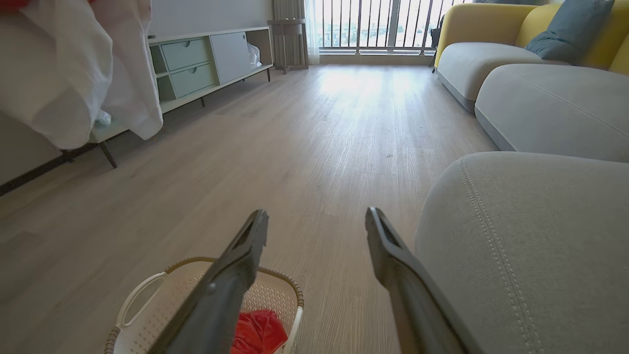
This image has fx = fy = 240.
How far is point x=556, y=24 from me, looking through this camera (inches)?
53.9 inches

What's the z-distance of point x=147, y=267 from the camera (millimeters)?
689 millimeters

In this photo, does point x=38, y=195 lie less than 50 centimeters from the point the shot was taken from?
no

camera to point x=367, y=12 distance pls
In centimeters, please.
318.9 centimeters

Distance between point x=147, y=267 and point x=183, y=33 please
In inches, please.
72.4 inches

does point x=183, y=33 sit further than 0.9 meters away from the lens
yes

